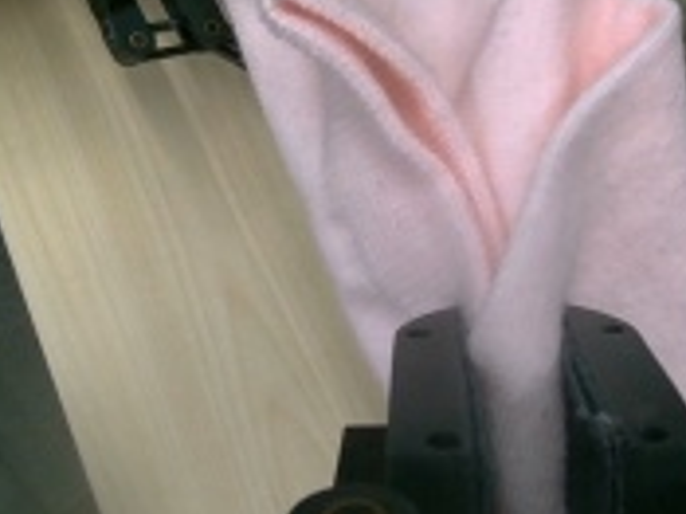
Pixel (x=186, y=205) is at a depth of 30.4 cm.
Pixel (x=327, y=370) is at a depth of 27.7 cm.
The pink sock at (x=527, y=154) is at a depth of 9.8 cm.
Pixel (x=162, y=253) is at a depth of 30.3 cm.
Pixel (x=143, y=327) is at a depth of 29.9 cm.
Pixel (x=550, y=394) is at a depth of 8.9 cm.
